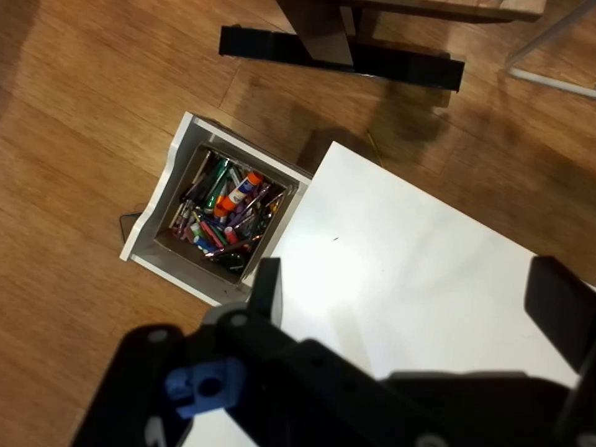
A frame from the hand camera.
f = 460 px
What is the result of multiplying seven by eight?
Fifty-six
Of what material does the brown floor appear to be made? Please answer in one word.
Wood
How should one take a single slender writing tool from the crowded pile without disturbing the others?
Grip one end and lift slowly
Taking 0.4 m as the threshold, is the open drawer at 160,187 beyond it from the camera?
Yes
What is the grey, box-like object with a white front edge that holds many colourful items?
An open drawer
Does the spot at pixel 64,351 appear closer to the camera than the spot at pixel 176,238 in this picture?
No
